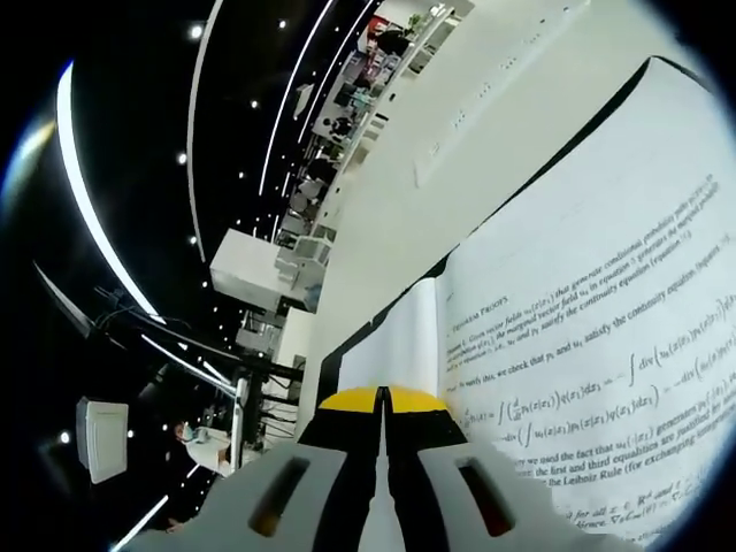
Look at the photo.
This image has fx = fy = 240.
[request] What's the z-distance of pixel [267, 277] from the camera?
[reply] It's roughly 155 in from the lens.
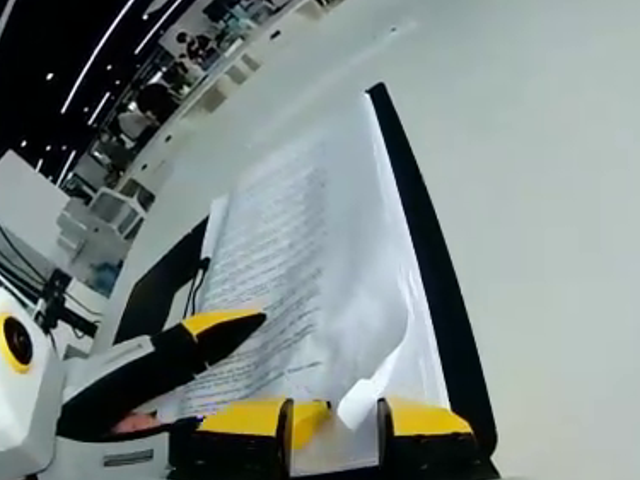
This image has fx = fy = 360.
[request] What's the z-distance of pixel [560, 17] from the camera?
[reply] It's roughly 8 in from the lens.
